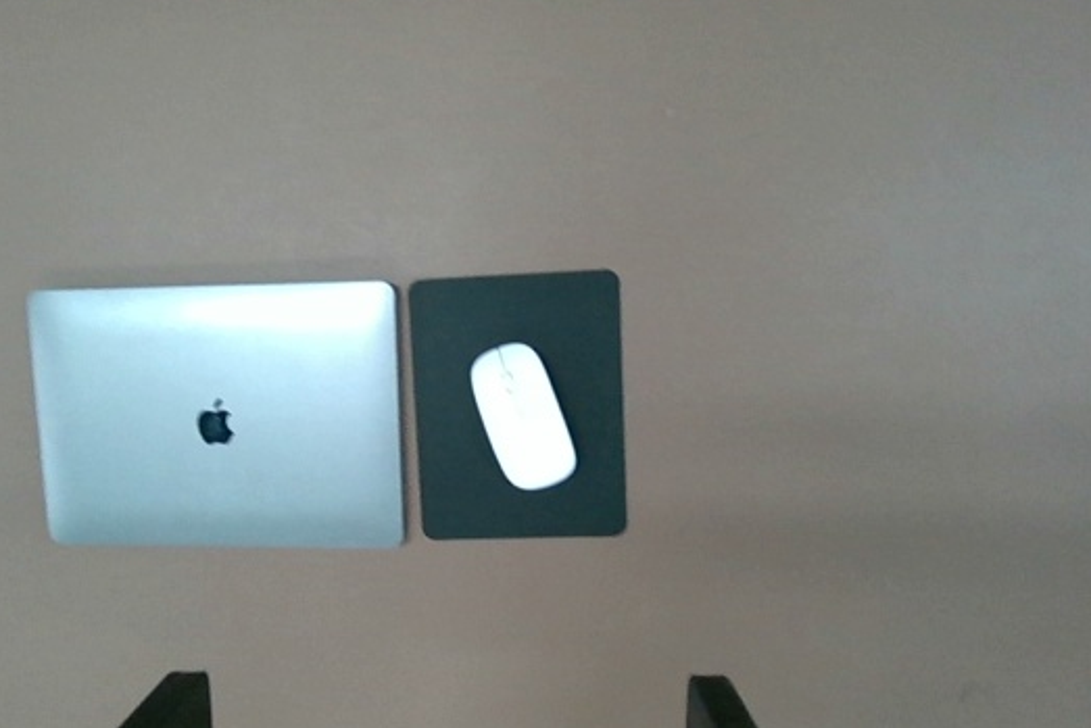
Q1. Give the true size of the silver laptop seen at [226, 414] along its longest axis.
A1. About 30.7 cm, I think.

